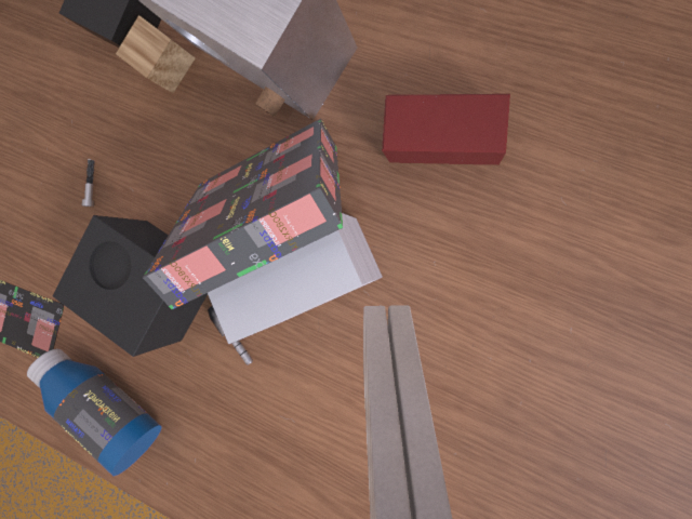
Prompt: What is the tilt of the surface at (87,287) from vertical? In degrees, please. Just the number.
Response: 90

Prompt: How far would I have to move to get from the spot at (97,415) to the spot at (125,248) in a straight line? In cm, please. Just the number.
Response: 13.4

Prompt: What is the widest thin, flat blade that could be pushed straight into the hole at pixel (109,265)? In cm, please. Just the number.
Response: 3.4

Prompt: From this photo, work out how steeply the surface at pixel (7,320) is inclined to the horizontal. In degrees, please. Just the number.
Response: 0

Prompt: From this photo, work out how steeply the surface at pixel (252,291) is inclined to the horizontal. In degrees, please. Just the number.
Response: 0

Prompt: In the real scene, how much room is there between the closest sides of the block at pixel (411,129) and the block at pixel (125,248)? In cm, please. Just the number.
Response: 15.8

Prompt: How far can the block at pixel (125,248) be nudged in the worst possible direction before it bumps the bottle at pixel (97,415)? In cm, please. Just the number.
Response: 5.4

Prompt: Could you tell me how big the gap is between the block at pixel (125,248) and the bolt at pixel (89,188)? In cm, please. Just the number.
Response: 4.9

